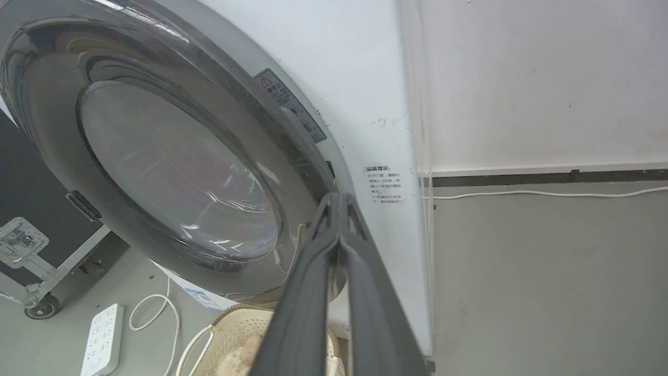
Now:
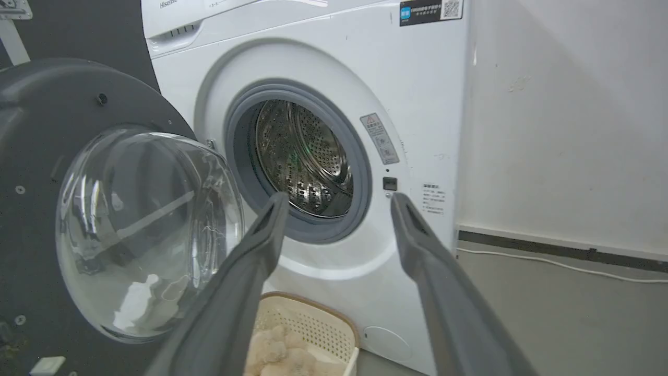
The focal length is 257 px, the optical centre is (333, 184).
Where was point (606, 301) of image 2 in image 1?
[597, 225]
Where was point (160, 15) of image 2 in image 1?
out of view
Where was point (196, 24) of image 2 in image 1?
out of view
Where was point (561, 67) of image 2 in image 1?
out of view
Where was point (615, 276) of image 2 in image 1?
[602, 195]
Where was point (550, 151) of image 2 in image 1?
[523, 69]
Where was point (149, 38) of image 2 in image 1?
out of view
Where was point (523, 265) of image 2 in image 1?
[506, 201]
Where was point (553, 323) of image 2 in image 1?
[545, 261]
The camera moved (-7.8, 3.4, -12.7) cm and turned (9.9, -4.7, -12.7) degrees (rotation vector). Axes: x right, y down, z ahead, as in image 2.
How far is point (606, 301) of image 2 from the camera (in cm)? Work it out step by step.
Match in image 1: (597, 225)
Lens distortion: too large to triangulate
Depth ≈ 65.5 cm
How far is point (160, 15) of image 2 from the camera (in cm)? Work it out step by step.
Match in image 1: out of view, so can't triangulate
Depth ≈ 46.8 cm
